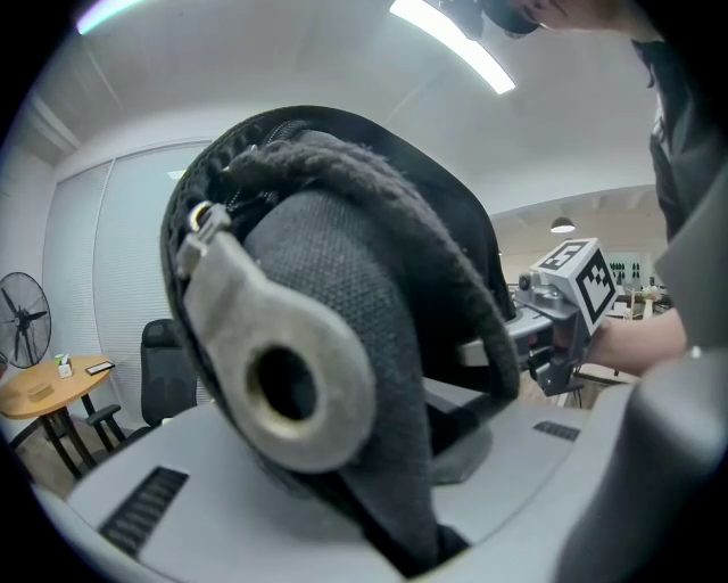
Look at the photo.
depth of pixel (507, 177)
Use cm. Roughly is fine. 194 centimetres
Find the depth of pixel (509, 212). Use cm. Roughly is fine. 214 centimetres
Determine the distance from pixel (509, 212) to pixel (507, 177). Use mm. 575 millimetres
